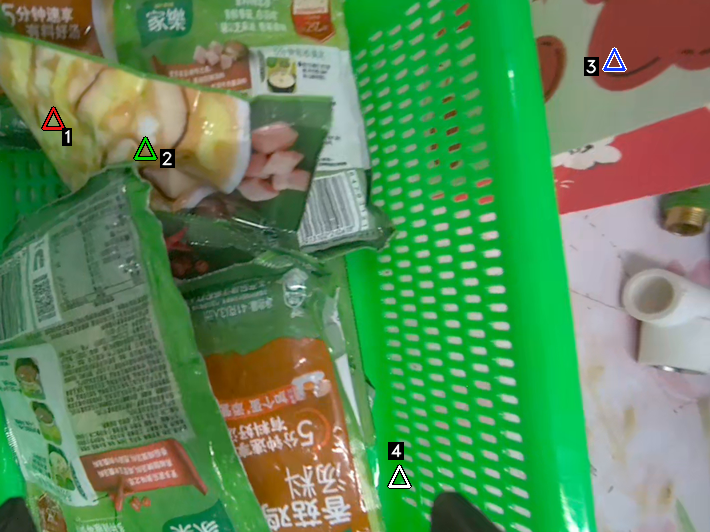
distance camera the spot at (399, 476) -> About 259 millimeters.
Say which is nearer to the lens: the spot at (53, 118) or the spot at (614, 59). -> Pretty sure it's the spot at (53, 118).
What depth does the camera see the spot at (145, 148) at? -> 133 millimeters.
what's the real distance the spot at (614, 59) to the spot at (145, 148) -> Approximately 185 millimeters.
